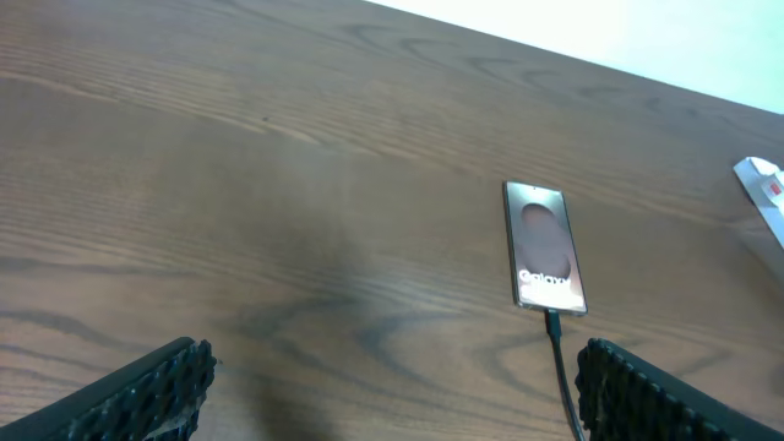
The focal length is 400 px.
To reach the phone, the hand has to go right.
